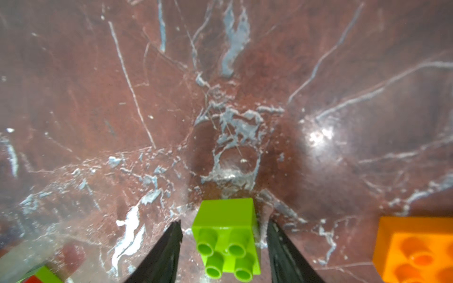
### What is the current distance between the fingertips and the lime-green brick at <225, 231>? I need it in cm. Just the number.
1.7

